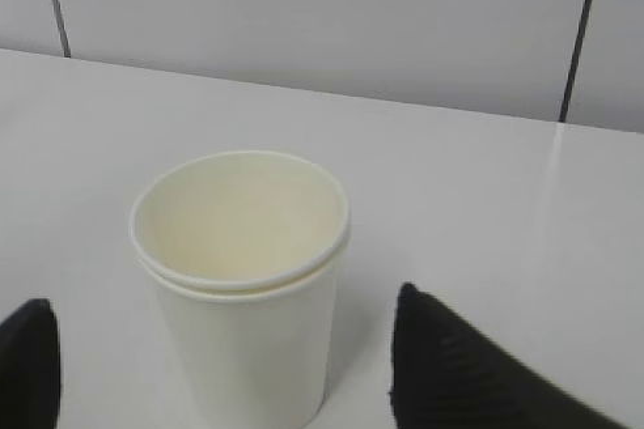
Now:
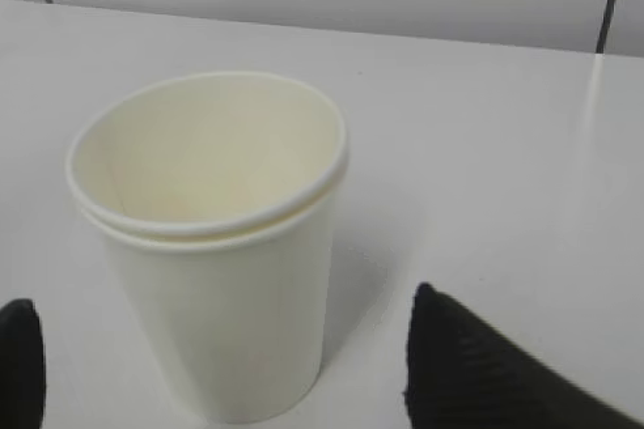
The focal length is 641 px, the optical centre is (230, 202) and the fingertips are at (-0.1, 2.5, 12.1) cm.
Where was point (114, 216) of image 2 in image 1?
[168, 270]
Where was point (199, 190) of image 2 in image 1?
[224, 247]
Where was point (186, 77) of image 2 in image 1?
[220, 154]
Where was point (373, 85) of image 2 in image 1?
[367, 148]
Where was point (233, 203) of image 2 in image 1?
[253, 259]
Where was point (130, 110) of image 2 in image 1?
[175, 179]
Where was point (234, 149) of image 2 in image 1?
[255, 215]
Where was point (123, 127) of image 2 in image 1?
[168, 196]
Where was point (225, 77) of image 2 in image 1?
[251, 155]
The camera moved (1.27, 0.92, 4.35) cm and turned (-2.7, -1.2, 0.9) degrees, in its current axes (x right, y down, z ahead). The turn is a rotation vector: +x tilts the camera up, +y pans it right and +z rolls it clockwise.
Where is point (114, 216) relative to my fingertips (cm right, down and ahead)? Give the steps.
Match in image 1: (168, 270)
Lens distortion: small
Corrected for the turn = (168, 270) rotated by (2.7, 1.2, -0.9) degrees = (183, 240)
Disparity in x = 183 - 114 = 69 px
Pixels from centre = 183 - 230 = -47 px
Depth = (focal length * move right - pixels from centre * move ahead) / disparity = (641 * 1.27 - (-47) * 4.35) / 69 = (814.07 - (-204.45)) / 69 = 1018.52 / 69 = 14.8 cm
Right of the camera = (x - centre x) * depth / focal length = (114 - 230) * 14.8 / 641 = -2.7 cm
Down from the camera = (y - centre y) * depth / focal length = (216 - 202) * 14.8 / 641 = 0.3 cm
Offset = (right, down, depth) - fingertips = (-2.7, 0.3, 14.8) - (-0.1, 2.5, 12.1) = (-2.6, -2.2, 2.7) cm
Between the fingers? no
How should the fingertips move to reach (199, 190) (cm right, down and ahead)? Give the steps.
Match in image 1: (224, 247)
Lens distortion: small
Corrected for the turn = (224, 247) rotated by (2.7, 1.2, -0.9) degrees = (238, 217)
Disparity in x = 238 - 199 = 39 px
Pixels from centre = 238 - 230 = 8 px
Depth = (focal length * move right - pixels from centre * move ahead) / disparity = (641 * 1.27 - 8 * 4.35) / 39 = (814.07 - 34.8) / 39 = 779.27 / 39 = 20.0 cm
Right of the camera = (x - centre x) * depth / focal length = (199 - 230) * 20.0 / 641 = -1.0 cm
Down from the camera = (y - centre y) * depth / focal length = (190 - 202) * 20.0 / 641 = -0.4 cm
Offset = (right, down, depth) - fingertips = (-1.0, -0.4, 20.0) - (-0.1, 2.5, 12.1) = (-0.9, -2.9, 7.9) cm
Between the fingers? no
